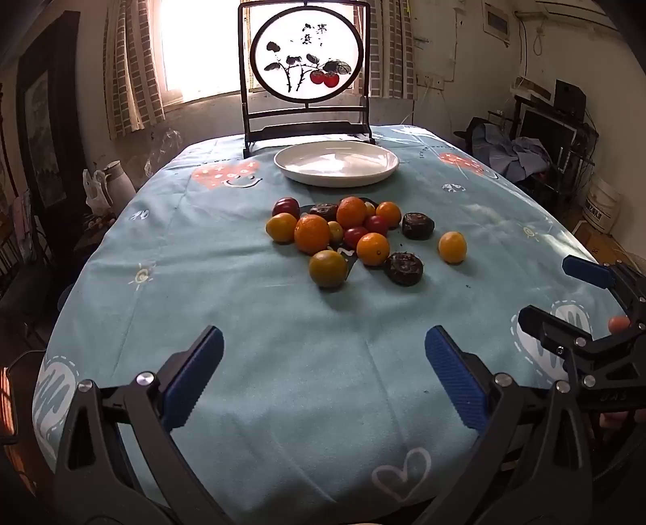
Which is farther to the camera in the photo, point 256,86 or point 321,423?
point 256,86

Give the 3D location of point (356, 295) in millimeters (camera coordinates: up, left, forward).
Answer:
(-40, -34, 249)

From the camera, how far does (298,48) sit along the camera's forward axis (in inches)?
19.17

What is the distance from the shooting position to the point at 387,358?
0.625ft

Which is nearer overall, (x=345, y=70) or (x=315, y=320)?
(x=315, y=320)

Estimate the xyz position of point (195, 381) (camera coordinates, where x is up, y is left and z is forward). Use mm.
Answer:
(-48, 49, 77)

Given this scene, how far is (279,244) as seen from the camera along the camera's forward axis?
312mm

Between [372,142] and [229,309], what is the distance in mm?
592

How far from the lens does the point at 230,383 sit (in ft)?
0.566

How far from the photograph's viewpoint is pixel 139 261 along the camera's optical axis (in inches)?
11.19

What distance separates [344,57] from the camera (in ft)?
1.650

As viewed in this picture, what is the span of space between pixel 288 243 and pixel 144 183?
109.6cm

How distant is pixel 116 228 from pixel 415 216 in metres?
0.509

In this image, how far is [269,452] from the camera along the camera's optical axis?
12.6 centimetres

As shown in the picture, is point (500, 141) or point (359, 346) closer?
point (359, 346)

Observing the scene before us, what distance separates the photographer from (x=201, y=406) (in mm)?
152

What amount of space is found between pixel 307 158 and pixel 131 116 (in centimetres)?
96.3
